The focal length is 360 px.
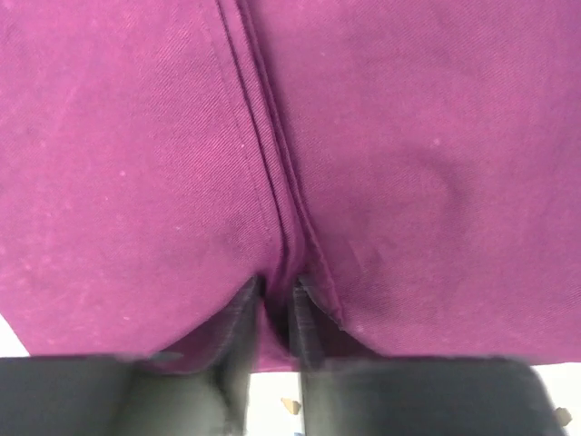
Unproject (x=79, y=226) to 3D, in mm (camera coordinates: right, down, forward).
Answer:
(-86, 2, 139)

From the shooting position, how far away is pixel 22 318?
0.160 m

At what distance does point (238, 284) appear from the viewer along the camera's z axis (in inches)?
5.53

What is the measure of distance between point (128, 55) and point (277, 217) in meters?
0.071

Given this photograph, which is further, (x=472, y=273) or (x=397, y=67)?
(x=472, y=273)

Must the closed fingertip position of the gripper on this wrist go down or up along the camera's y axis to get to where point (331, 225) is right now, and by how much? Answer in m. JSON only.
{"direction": "up", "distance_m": 0.023}

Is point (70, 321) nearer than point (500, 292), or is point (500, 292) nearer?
point (500, 292)

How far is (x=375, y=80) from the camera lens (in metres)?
0.109

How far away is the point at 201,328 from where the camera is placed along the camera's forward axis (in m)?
0.090

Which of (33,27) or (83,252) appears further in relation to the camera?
(83,252)

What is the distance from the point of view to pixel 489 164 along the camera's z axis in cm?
11.6

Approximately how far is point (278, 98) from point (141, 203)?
6.5 cm

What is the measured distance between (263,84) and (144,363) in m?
0.097

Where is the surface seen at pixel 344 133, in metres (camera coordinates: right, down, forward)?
(0.016, -0.029, 0.117)

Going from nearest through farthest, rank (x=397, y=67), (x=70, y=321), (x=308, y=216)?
(x=397, y=67) < (x=308, y=216) < (x=70, y=321)

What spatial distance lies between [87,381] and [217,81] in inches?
3.97

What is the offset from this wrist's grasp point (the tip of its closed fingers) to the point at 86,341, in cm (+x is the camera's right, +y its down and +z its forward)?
(-8.9, 3.2, 1.4)

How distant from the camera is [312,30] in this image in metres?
0.106

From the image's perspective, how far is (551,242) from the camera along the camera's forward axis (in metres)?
0.125

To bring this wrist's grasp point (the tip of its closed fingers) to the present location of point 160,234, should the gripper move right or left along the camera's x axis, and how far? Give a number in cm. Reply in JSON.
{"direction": "left", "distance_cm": 4.5}

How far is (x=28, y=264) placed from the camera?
0.148m

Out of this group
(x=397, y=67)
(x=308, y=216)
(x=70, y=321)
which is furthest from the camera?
(x=70, y=321)

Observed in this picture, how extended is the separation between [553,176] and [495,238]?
0.027 metres

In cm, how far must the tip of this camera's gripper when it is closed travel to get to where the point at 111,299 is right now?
7.3

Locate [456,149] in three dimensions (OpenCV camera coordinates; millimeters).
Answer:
(52, -23, 114)

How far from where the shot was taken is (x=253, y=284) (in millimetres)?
127

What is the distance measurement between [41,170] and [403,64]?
134 millimetres
